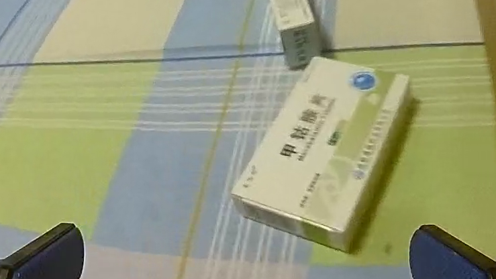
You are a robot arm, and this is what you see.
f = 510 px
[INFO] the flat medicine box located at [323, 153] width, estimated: 7.6 cm
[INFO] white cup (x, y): not in this picture
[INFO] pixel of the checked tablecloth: [60, 153]
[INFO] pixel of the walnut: not in view
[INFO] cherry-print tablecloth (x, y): cherry-print tablecloth not found
